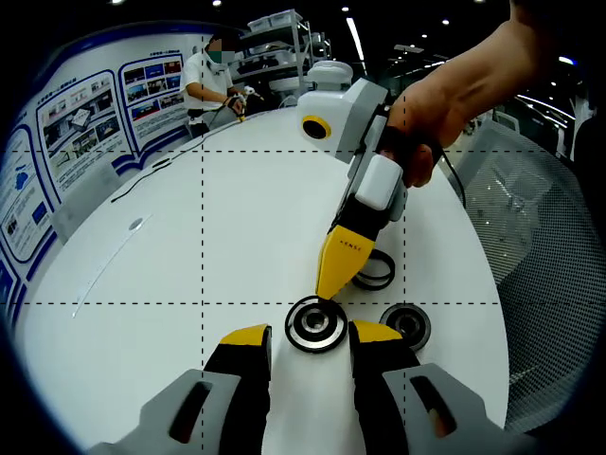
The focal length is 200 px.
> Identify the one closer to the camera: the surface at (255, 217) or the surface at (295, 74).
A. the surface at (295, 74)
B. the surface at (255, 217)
B
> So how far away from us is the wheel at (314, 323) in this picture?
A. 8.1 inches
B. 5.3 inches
B
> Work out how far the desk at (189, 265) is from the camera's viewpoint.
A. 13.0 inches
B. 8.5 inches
B
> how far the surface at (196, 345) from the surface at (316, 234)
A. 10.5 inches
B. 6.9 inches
B
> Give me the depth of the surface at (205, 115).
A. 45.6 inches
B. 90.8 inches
A
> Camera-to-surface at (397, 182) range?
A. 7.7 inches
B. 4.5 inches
B
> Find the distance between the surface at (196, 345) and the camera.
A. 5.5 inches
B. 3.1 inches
A
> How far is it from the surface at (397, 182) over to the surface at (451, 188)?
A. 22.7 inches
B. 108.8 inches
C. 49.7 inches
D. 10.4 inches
D
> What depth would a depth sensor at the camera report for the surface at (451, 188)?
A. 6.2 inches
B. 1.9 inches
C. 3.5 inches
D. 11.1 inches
D
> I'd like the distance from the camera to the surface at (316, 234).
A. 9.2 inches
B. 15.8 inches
A
